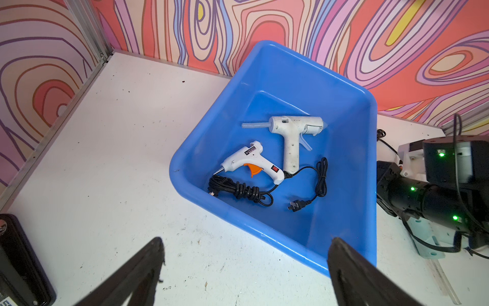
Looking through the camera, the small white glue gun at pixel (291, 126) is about 0.42 m away.
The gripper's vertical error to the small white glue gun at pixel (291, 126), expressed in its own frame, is 0.05 m down.
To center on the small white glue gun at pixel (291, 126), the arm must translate right.
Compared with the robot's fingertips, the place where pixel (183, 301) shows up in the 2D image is lower.
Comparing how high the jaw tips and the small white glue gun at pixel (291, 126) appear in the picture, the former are lower.
